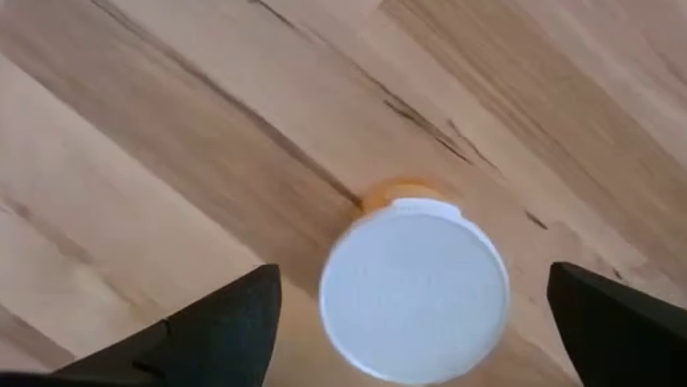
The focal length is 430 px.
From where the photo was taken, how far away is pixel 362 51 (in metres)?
0.15

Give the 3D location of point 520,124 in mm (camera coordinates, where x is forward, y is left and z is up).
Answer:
(154, -65, 26)

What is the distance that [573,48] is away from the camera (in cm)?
14.6

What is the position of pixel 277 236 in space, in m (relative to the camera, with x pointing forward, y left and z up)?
(0.175, 0.026, -0.017)

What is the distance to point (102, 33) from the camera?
0.540ft

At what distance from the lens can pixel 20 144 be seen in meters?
0.18

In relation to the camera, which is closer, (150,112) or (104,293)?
(150,112)

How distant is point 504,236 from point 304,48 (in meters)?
0.10

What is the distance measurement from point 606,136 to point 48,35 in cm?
20.9

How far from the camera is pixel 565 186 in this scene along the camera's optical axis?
15.7 cm

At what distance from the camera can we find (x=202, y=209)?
176mm

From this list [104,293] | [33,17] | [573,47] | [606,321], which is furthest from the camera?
[104,293]

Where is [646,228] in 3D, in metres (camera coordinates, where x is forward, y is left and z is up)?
(0.157, -0.118, -0.013)

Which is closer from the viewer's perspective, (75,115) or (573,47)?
(573,47)

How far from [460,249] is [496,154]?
2.58 inches

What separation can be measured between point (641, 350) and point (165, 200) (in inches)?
6.49

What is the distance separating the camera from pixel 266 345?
0.313 ft

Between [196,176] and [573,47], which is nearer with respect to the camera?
[573,47]

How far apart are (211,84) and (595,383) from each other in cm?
15.1

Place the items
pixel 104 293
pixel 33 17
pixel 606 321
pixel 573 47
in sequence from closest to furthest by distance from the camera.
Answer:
pixel 606 321, pixel 573 47, pixel 33 17, pixel 104 293

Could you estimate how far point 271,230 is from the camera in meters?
0.17

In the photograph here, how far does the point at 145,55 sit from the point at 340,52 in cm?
7.2

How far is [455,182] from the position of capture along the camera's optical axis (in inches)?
6.38
